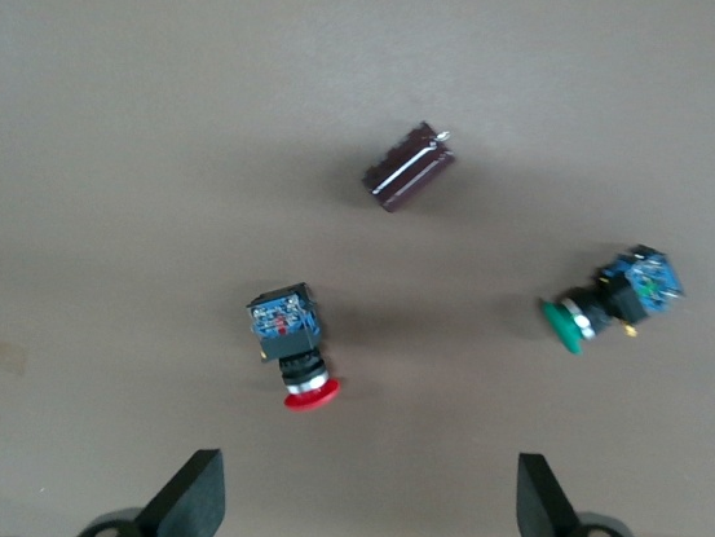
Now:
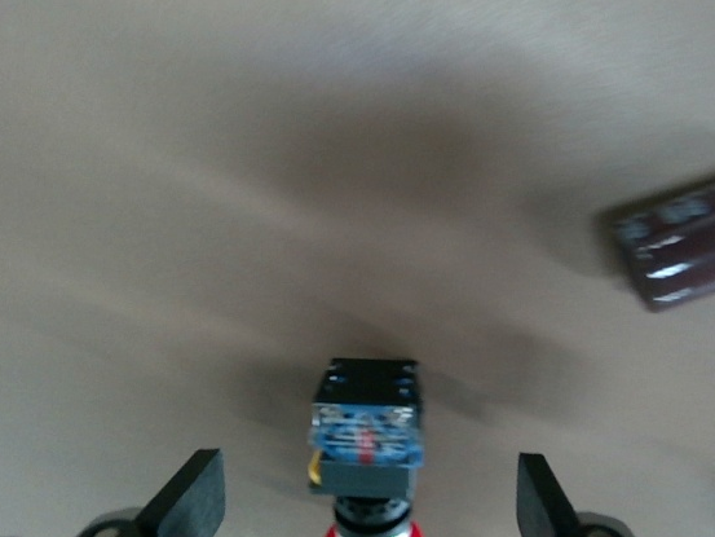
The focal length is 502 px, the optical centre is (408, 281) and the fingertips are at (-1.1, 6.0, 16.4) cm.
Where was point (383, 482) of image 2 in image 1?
[295, 342]
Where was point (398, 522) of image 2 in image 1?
[315, 367]
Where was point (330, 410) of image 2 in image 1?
[257, 310]
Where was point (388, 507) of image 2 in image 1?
[305, 358]
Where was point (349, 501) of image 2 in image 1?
[284, 361]
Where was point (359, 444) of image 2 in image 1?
[276, 324]
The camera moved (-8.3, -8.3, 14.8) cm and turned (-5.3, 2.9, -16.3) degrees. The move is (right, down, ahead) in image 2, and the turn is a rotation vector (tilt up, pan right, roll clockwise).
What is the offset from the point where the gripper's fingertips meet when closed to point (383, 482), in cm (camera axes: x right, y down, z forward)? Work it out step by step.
Same point in image 1: (295, 342)
Lens distortion: small
With the camera's turn undone = (295, 342) rotated by (5.3, -2.9, 16.3) degrees = (263, 258)
Parallax in y = 258 - 482 = -224 px
Pixels from centre = 258 - 281 = -23 px
Depth = (focal length * move down - pixels from centre * move ahead) / parallax = (502 * (-8.3) - (-23) * 14.8) / (-224) = (-4166.6 - (-340.4)) / (-224) = -3826.2 / (-224) = 17.1 cm
Right of the camera = (x - centre x) * depth / focal length = (383 - 408) * 17.1 / 502 = -0.9 cm
Down from the camera = (y - centre y) * depth / focal length = (482 - 281) * 17.1 / 502 = 6.8 cm
Offset = (right, down, depth) - fingertips = (-0.9, 6.8, 17.1) - (-1.1, 6.0, 16.4) = (0.2, 0.8, 0.7) cm
Between the fingers? maybe
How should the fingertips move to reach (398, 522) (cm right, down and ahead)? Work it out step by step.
Same point in image 1: (315, 367)
Lens distortion: small
With the camera's turn undone = (315, 367) rotated by (5.3, -2.9, 16.3) degrees = (276, 288)
Parallax in y = 288 - 522 = -234 px
Pixels from centre = 288 - 281 = 7 px
Depth = (focal length * move down - pixels from centre * move ahead) / parallax = (502 * (-8.3) - 7 * 14.8) / (-234) = (-4166.6 - 103.6) / (-234) = -4270.2 / (-234) = 18.2 cm
Right of the camera = (x - centre x) * depth / focal length = (398 - 408) * 18.2 / 502 = -0.4 cm
Down from the camera = (y - centre y) * depth / focal length = (522 - 281) * 18.2 / 502 = 8.7 cm
Offset = (right, down, depth) - fingertips = (-0.4, 8.7, 18.2) - (-1.1, 6.0, 16.4) = (0.7, 2.7, 1.8) cm
Between the fingers? no
